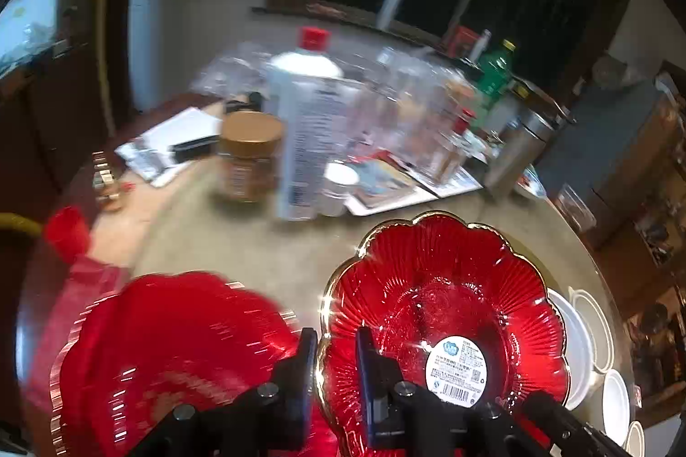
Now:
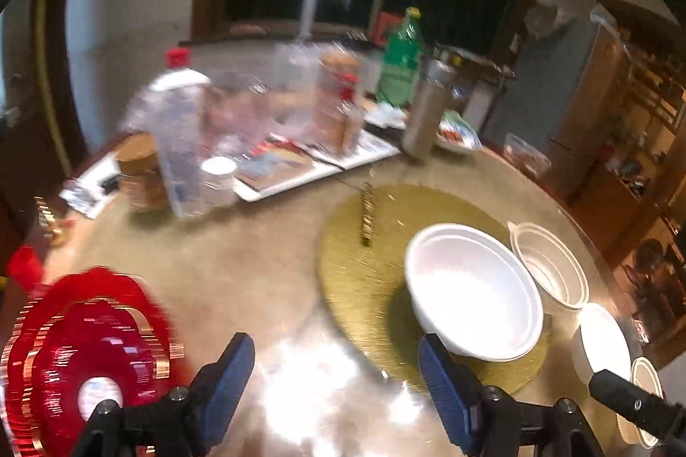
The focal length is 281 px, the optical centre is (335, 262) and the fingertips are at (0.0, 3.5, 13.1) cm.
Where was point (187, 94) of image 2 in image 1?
[340, 91]
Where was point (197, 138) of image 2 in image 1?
[334, 142]
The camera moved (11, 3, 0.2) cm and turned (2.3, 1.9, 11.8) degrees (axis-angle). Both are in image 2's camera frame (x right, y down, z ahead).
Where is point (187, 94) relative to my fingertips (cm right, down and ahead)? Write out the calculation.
In image 1: (340, 91)
Lens distortion: too large to triangulate
Depth by eye ≈ 20.1 cm
Right of the camera ≈ -13.9 cm
Down from the camera ≈ -15.7 cm
From the fingertips = (right, down, depth) - fingertips = (-13.9, -15.7, 20.1) - (0.0, 3.5, 13.1) = (-13.9, -19.2, 7.0) cm
Between the fingers? no
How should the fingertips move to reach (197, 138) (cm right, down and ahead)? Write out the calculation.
In image 1: (334, 142)
Lens distortion: too large to triangulate
Depth by eye ≈ 24.2 cm
Right of the camera ≈ -14.1 cm
Down from the camera ≈ -12.7 cm
From the fingertips = (right, down, depth) - fingertips = (-14.1, -12.7, 24.2) - (0.0, 3.5, 13.1) = (-14.1, -16.2, 11.1) cm
Between the fingers? no
